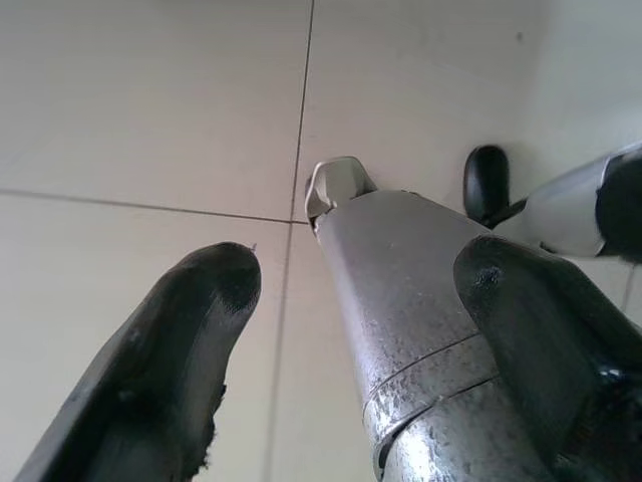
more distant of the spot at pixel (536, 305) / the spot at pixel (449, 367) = spot at pixel (449, 367)
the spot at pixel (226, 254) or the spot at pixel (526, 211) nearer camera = spot at pixel (226, 254)
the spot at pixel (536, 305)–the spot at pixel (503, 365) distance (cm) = 1.6
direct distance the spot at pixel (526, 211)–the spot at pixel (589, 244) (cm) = 10.4
